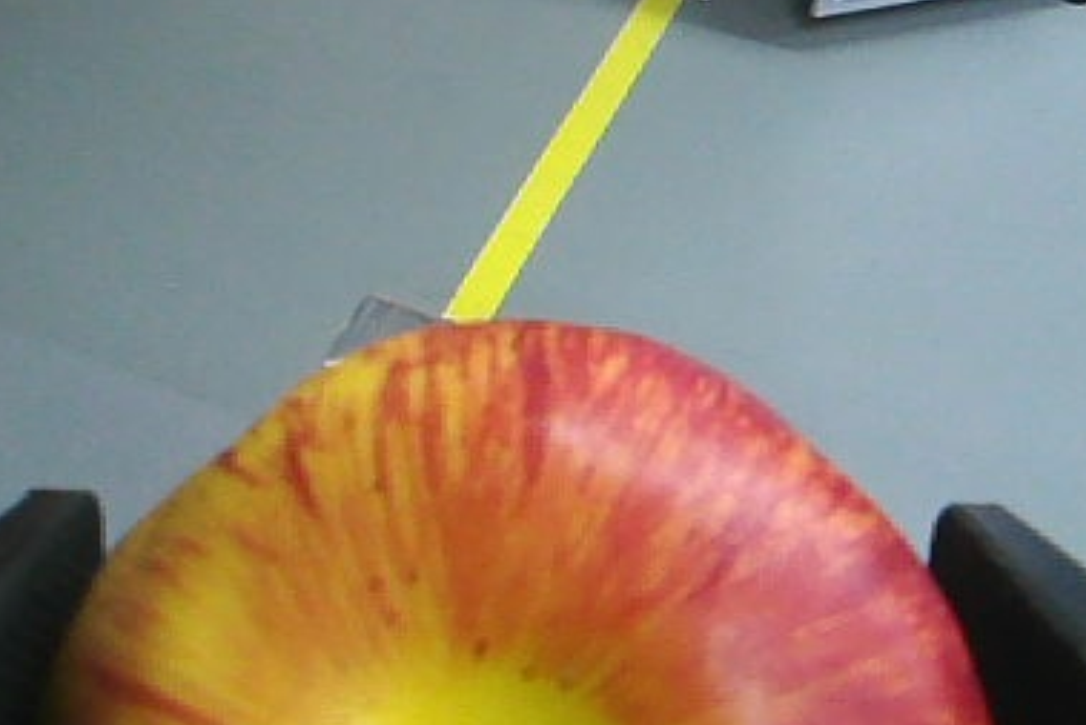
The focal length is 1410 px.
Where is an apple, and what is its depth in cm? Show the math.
Location: (517, 666)
Opposite edges: (64, 650), (964, 650)
Span in pixels = 964 - 64 = 900 px
Real span ≈ 6.4 cm
Depth = focal length * real span / span in pixels = 1410 * 6.4 / 900 = 10.0 cm
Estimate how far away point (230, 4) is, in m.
1.973
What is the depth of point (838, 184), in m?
1.685
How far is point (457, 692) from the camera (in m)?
0.096
